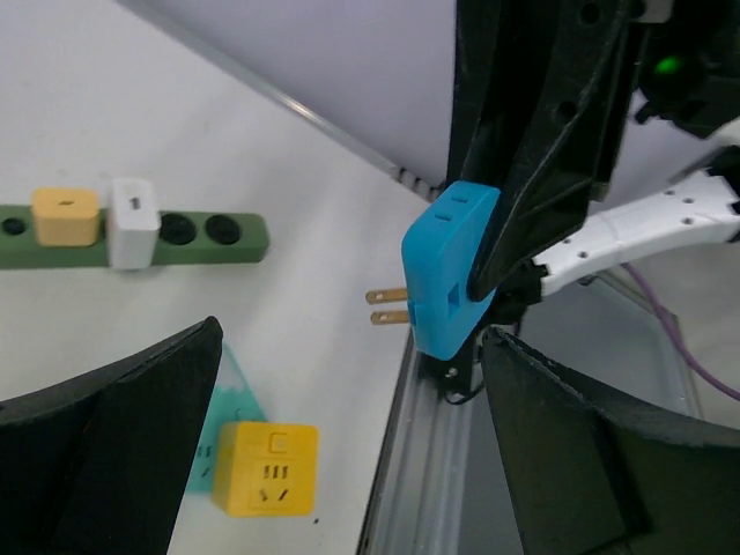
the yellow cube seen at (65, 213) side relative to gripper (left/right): left
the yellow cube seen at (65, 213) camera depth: 13.4 inches
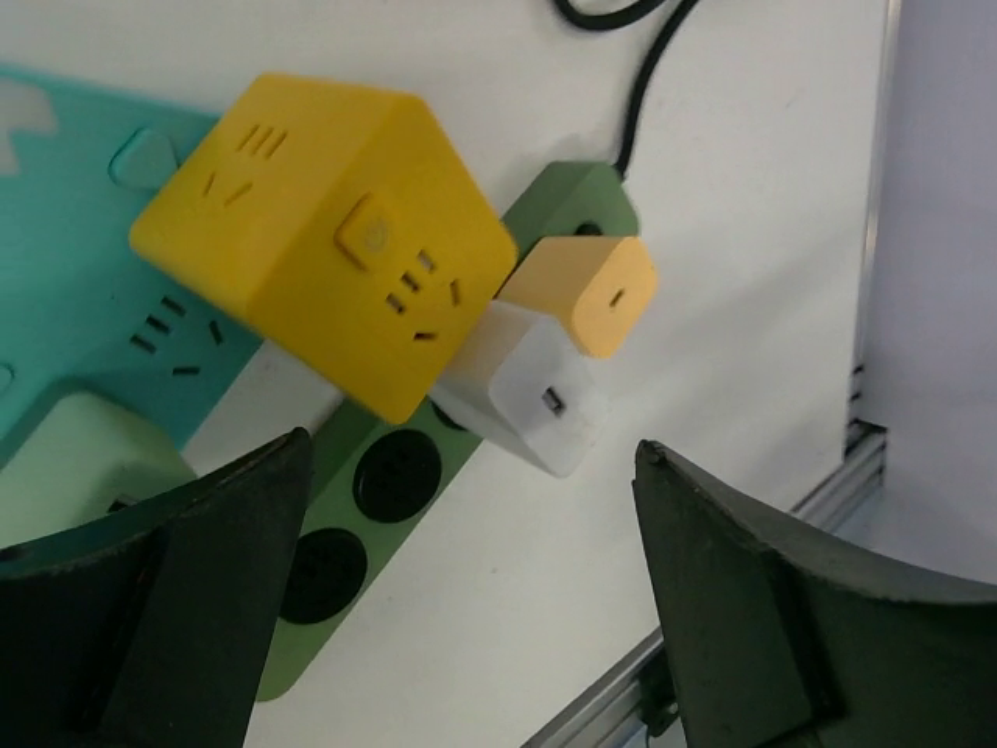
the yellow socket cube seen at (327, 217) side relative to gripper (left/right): left
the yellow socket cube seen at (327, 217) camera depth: 5.0 inches
